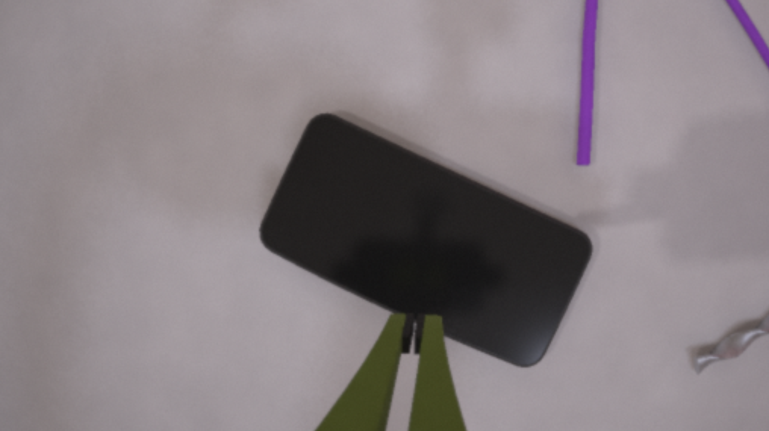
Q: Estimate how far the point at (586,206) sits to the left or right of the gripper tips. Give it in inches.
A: right: 2.8
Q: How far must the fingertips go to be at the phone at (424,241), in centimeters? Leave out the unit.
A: 7.7
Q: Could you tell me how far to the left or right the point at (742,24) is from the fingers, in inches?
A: right: 6.6
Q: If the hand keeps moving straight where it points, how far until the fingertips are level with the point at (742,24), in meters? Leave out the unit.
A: 0.114
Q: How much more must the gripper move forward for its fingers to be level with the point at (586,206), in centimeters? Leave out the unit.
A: 9.1
